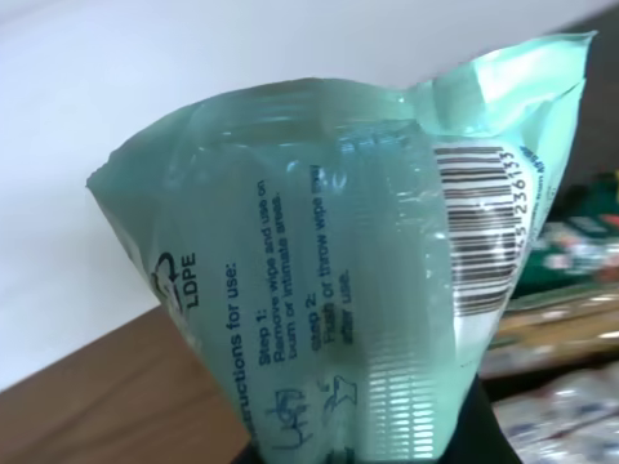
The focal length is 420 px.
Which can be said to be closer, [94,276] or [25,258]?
[25,258]

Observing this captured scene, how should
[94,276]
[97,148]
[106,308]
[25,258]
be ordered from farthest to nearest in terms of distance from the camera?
[106,308] → [94,276] → [25,258] → [97,148]

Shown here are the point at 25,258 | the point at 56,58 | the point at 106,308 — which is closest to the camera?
the point at 56,58

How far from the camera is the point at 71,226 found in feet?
1.386

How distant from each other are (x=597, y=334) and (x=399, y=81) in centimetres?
33.3

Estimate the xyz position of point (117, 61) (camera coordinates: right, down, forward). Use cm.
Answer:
(-15.0, -13.4, 33.7)

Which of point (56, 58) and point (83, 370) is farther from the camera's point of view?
point (83, 370)

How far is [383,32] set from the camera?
0.429 meters

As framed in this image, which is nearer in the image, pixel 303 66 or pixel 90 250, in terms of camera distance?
pixel 303 66

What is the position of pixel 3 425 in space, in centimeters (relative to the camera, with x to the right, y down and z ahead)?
(-36.0, 22.9, 51.3)

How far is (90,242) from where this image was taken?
17.59 inches

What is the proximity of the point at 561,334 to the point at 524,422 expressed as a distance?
0.268 ft

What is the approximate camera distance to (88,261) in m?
0.461

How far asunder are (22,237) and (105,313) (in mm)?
158

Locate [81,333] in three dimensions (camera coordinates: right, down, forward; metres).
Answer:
(-0.282, 0.126, 0.536)

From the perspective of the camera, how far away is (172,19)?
333mm

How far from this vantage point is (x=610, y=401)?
11.33 inches

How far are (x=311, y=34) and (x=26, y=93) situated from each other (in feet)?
0.784

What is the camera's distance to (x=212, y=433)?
1.521 ft

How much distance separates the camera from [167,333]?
1.780ft

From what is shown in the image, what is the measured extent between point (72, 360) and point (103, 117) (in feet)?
1.115

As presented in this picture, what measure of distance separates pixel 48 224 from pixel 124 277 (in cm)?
11.7

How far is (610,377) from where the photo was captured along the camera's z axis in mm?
297
